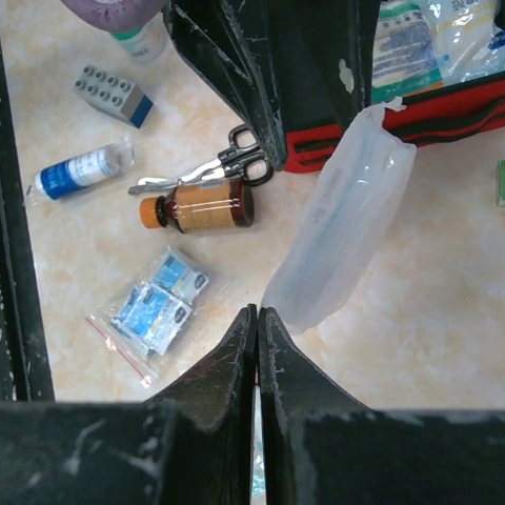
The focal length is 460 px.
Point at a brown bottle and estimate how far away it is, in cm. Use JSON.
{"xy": [213, 205], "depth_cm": 38.9}
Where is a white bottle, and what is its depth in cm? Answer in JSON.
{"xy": [144, 41], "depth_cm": 46.1}
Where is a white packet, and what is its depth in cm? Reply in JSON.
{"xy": [364, 176], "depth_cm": 18.5}
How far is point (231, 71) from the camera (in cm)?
19.5
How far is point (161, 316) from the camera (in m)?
0.411
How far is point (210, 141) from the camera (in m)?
0.450
